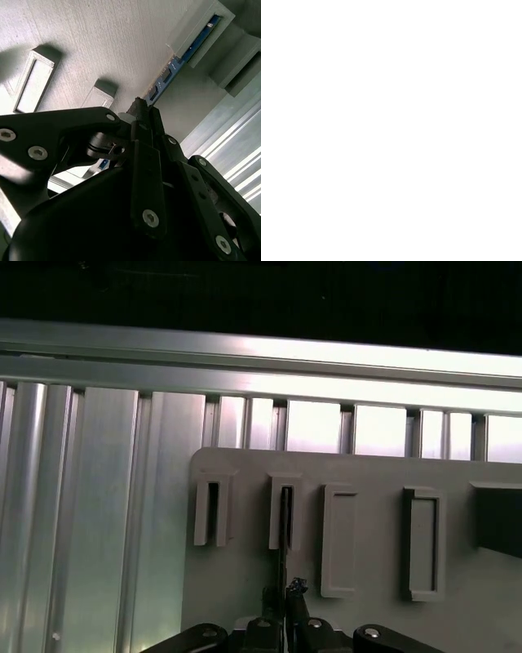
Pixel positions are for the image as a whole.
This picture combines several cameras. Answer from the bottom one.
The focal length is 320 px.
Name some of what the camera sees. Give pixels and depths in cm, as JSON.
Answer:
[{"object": "ram", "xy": [285, 520], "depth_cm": 15.8}]

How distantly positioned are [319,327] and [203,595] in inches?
37.84

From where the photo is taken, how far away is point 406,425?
7.53 inches

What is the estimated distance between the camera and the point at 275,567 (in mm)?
178

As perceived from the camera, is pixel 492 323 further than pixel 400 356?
Yes

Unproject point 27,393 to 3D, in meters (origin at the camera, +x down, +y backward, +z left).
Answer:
(-0.039, -0.186, 0.135)

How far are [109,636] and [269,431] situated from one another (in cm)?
14.7

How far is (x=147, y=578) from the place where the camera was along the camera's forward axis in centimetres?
18.2

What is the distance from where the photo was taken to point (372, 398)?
0.189 metres

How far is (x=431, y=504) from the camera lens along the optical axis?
0.171 m

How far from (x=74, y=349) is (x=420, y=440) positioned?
20.9 centimetres

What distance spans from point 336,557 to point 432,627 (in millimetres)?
70

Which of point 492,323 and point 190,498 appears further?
point 492,323

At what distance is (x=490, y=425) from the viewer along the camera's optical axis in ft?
0.625

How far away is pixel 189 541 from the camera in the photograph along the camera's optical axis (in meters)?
0.179

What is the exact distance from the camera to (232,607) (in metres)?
0.177

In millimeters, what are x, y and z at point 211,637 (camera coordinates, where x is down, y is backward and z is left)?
(56, -102, 16)
